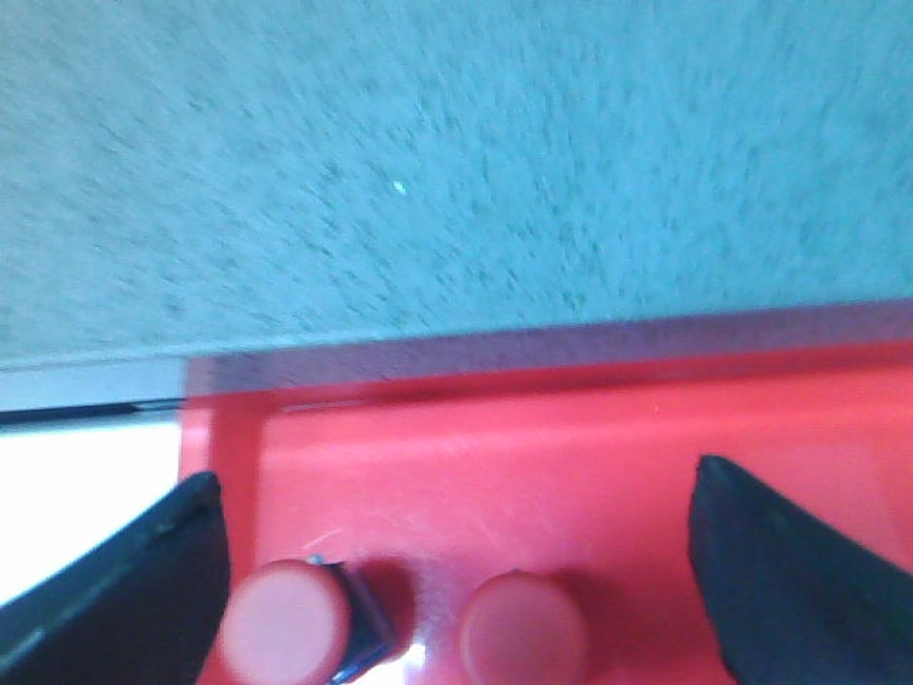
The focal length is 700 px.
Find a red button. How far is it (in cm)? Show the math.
Location: (521, 627)
Edge pixels: (460, 627), (585, 627)
Apparent size = 585 - 460 = 125 px
Real size ≈ 3.4 cm
Distance from the camera = focal length * real size / apparent size = 700 * 3.4 / 125 = 19.0 cm
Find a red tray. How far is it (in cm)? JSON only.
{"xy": [438, 484], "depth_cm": 28.3}
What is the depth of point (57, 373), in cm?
22.0
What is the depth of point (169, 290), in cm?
22.0
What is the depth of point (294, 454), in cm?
29.3
